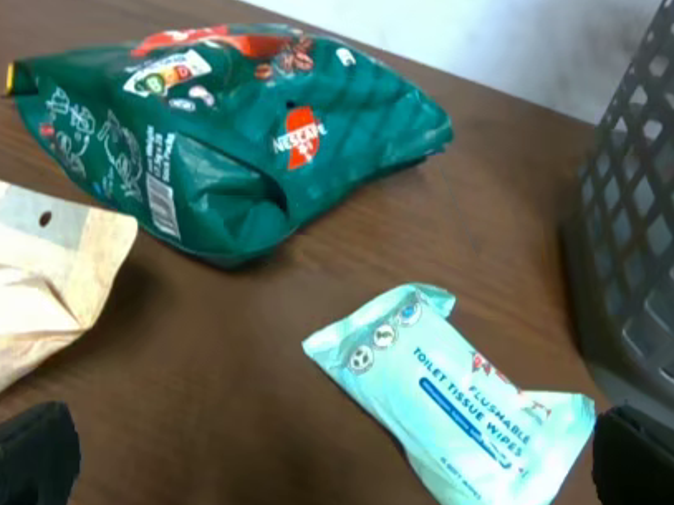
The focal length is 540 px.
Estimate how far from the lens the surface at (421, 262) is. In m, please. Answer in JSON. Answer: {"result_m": 0.353}
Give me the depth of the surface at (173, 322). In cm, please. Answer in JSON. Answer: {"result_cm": 27.1}
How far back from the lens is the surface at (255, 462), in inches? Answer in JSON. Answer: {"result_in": 9.1}
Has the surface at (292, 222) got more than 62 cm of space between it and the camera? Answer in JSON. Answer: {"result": false}
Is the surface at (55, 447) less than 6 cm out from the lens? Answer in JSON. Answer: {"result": false}
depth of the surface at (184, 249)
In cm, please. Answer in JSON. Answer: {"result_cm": 27.7}
